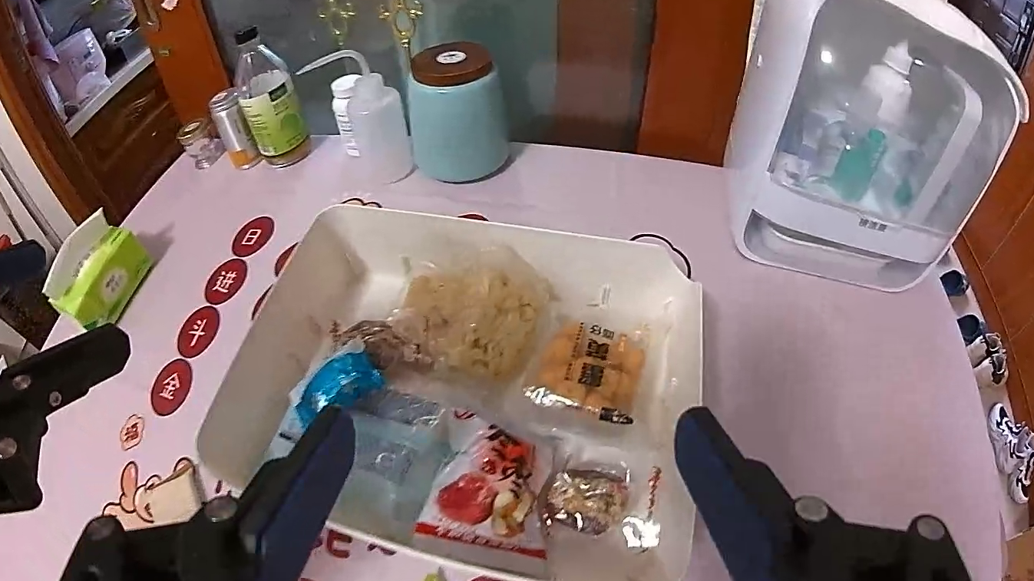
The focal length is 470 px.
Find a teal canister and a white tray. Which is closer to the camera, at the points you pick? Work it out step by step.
Teal canister: pixel (459, 123), depth: about 46.2 cm
White tray: pixel (348, 272), depth: about 42.0 cm
Depths: 42.0 < 46.2
Closer to the camera: white tray
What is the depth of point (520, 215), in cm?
48.9
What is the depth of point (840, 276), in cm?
40.8
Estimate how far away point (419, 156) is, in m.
0.516
